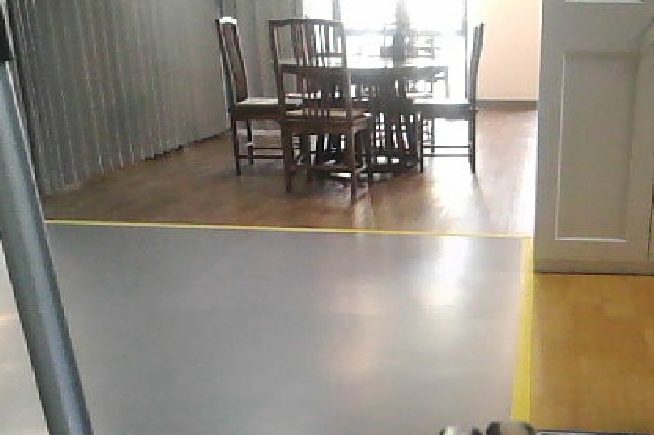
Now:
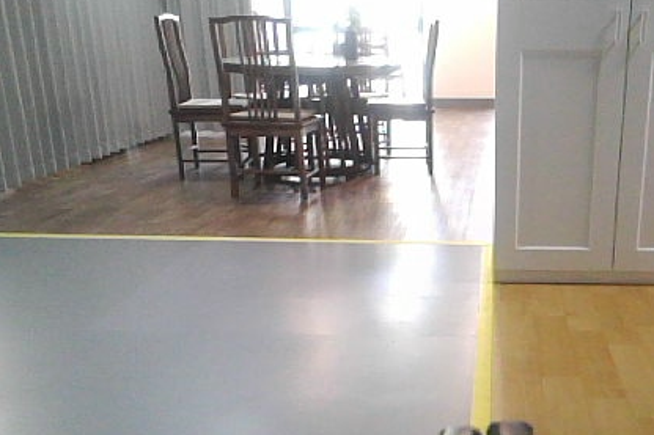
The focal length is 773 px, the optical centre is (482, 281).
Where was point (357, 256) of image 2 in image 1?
[404, 246]
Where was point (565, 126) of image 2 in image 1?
[604, 123]
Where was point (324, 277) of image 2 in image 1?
[374, 264]
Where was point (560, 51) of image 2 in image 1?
[601, 52]
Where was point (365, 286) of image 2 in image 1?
[412, 273]
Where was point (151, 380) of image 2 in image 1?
[220, 351]
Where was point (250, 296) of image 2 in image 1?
[306, 280]
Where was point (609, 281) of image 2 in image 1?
[644, 272]
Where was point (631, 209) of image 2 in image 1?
out of view
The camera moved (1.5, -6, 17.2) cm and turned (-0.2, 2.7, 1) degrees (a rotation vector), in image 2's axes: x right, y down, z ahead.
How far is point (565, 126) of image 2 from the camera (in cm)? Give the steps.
Same point in image 1: (604, 123)
Lens distortion: small
Corrected for the turn = (604, 123) rotated by (0.2, -2.7, -1) degrees = (564, 119)
Disparity in y = 119 - 126 = -7 px, too small to triangulate
Estimated depth ≈ 284.8 cm
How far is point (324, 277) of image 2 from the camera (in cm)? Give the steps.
Same point in image 1: (374, 264)
Lens distortion: small
Corrected for the turn = (374, 264) rotated by (0.2, -2.7, -1) degrees = (336, 263)
Disparity in y = 263 - 277 = -14 px
Pixels from centre = 263 - 281 = -18 px
Depth = (focal length * move down - pixels from centre * move ahead) / disparity = (773 * (-6) - (-18) * 17.2) / (-14) = (-4638 - (-309.6)) / (-14) = -4328.4 / (-14) = 309.2 cm
